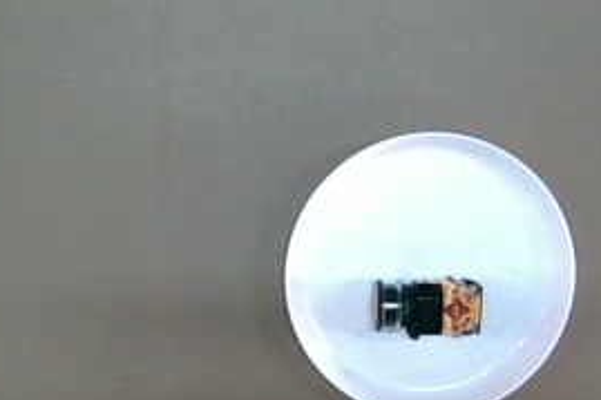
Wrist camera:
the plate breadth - 186 mm.
